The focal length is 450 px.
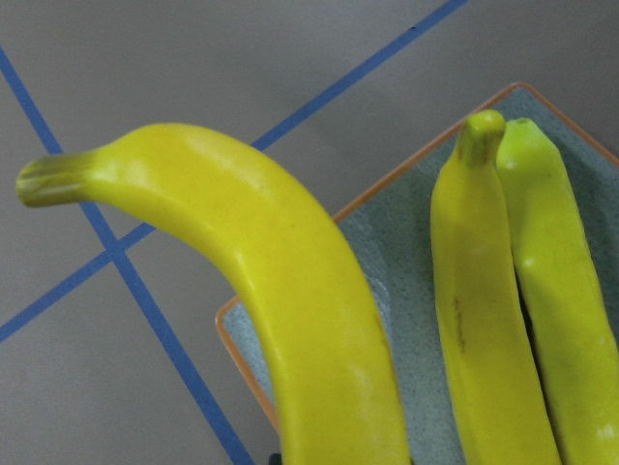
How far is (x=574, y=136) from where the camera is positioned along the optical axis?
0.230 metres

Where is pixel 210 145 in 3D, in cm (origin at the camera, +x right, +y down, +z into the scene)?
(-2.9, -2.6, 13.3)

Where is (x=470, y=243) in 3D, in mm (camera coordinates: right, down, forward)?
(68, 4, 190)

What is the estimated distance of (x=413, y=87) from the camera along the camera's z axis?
0.318 meters

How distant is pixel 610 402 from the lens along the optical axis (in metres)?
0.180

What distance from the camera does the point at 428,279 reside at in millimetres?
222

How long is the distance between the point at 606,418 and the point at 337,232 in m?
0.143

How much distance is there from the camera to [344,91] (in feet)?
1.065

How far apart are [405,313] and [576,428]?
0.270 ft

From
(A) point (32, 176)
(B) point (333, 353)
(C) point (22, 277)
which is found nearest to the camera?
(B) point (333, 353)

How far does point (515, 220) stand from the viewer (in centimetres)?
20.6

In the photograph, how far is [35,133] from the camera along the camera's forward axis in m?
0.350

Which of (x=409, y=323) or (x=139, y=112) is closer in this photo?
(x=409, y=323)

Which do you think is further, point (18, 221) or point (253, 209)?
point (18, 221)

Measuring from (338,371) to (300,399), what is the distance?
0.011m

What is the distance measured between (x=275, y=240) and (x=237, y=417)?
0.187m

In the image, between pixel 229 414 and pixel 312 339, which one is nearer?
pixel 312 339

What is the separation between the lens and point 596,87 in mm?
300

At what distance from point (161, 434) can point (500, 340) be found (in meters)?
0.203

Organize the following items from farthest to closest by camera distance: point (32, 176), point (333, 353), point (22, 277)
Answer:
point (22, 277), point (32, 176), point (333, 353)

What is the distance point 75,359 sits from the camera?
29.0 centimetres

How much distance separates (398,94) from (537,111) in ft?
0.349

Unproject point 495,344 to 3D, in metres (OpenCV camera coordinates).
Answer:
(0.077, 0.045, 0.185)
